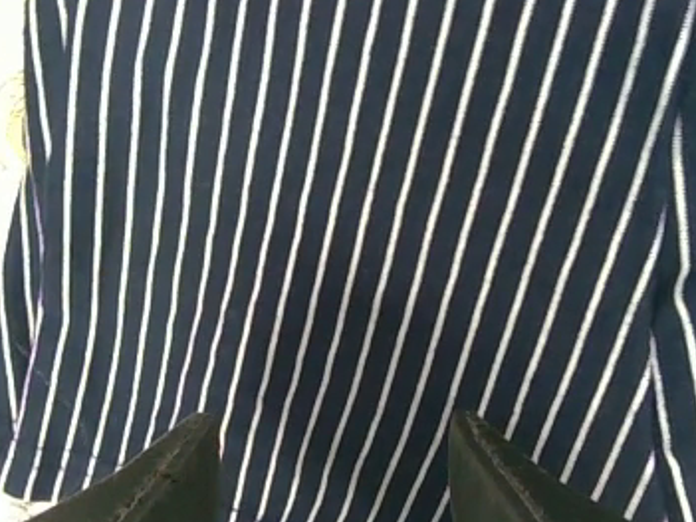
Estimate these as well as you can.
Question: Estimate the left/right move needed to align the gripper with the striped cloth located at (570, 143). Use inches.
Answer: right: 1.6 inches

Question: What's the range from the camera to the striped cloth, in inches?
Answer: 5.2 inches

